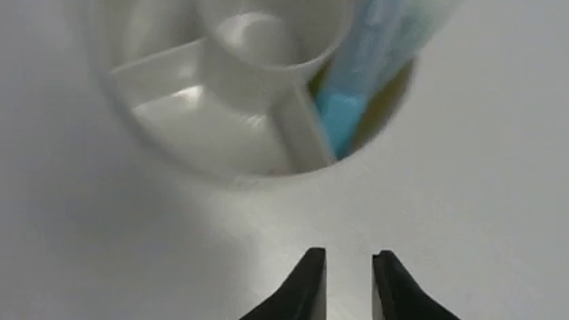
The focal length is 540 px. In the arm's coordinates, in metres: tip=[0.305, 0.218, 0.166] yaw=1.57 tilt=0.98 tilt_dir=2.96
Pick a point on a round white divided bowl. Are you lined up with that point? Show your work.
Round white divided bowl: pixel (192, 127)
Where the gripper would land if it went straight down: (269, 250)
Gap right in the image ≈ -0.047 m
Gap up in the image ≈ 0.070 m
Image right, in the arm's axes = (cos(yaw), sin(yaw)) = (cos(1.57), sin(1.57)) = (0.001, 1.000)
Image up, in the arm's axes = (-sin(yaw), cos(yaw)) = (-1.000, 0.001)
Move = gap right × image right + gap up × image up = -0.047 × (0.001, 1.000) + 0.070 × (-1.000, 0.001) = (-0.070, -0.047) m
Goal = tip + move = (0.305, 0.218) + (-0.070, -0.047) = (0.235, 0.171) m
Distance to move = √((-0.070)² + (-0.047)²) = 0.084 m
Lined up (within 0.02 m)? 0.084 ≥ 0.02, so no
